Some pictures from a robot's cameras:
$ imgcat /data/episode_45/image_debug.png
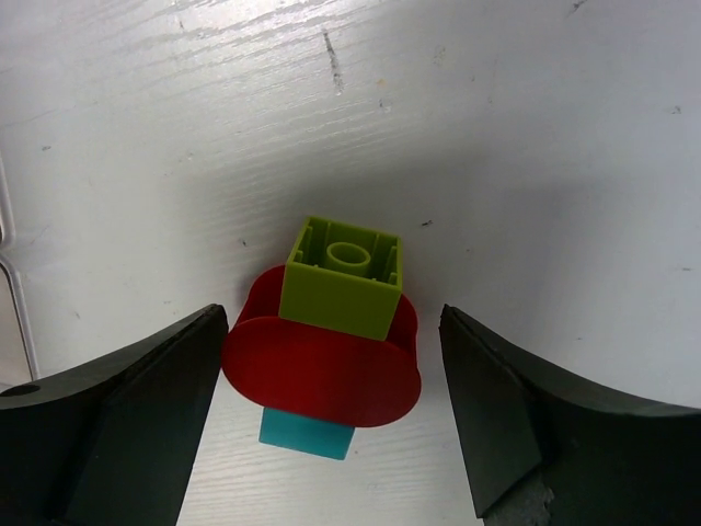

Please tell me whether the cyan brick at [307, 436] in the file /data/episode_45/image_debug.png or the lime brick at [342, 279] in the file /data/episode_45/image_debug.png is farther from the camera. the cyan brick
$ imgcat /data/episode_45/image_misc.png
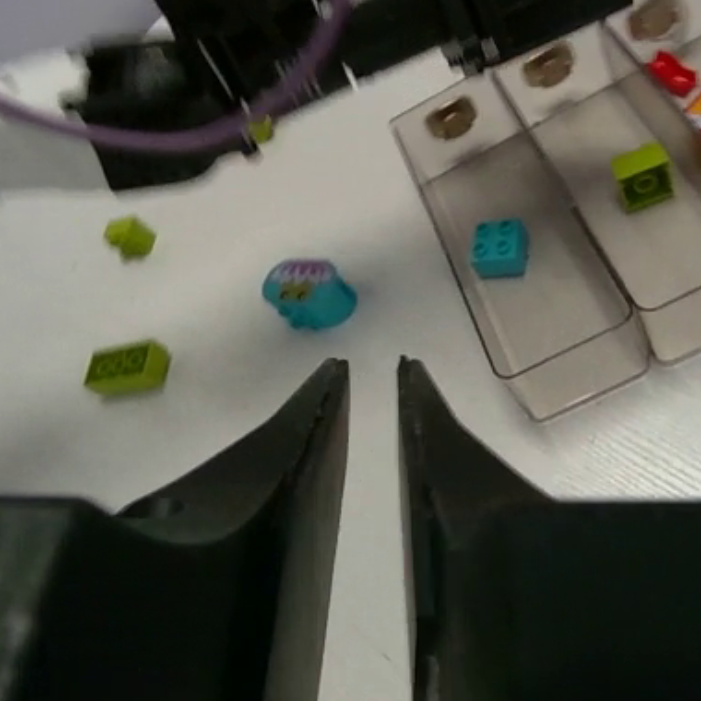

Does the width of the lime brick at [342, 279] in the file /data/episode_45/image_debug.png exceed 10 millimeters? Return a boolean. true
